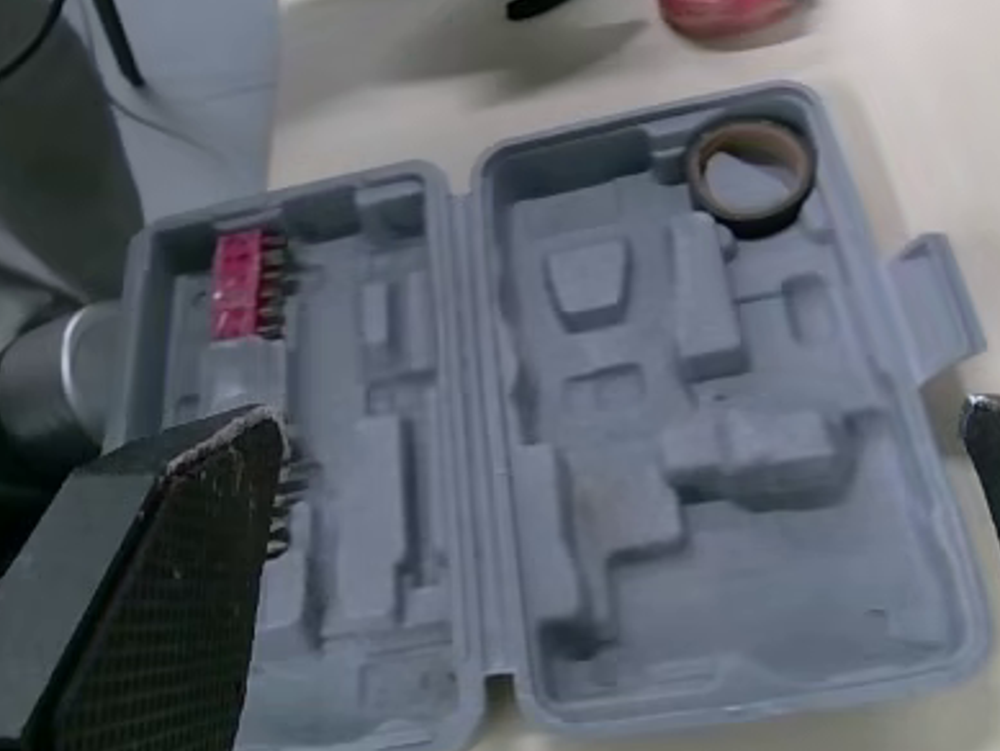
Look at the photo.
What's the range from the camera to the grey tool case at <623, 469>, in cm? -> Close to 29.6cm.
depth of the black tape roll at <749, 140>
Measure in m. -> About 0.340m from the camera.
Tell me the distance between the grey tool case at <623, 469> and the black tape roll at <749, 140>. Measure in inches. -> Looks like 4.9in.
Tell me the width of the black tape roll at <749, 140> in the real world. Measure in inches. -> I'd put it at 1.6in.
